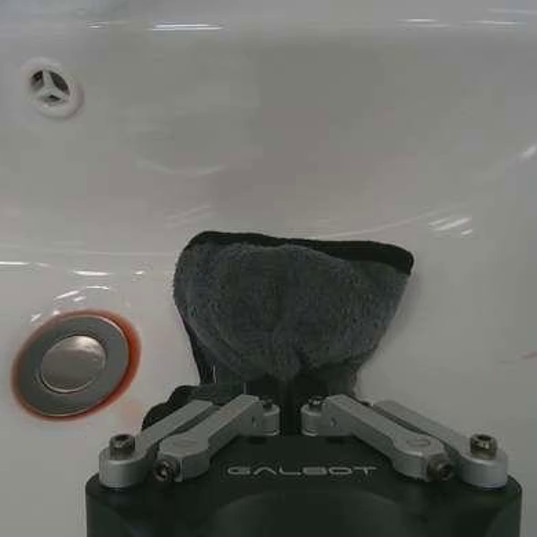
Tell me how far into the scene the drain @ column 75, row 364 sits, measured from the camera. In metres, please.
Measured from the camera, the drain @ column 75, row 364 is 0.282 m away.
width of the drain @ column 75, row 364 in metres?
From the image, the width of the drain @ column 75, row 364 is estimated at 0.062 m.
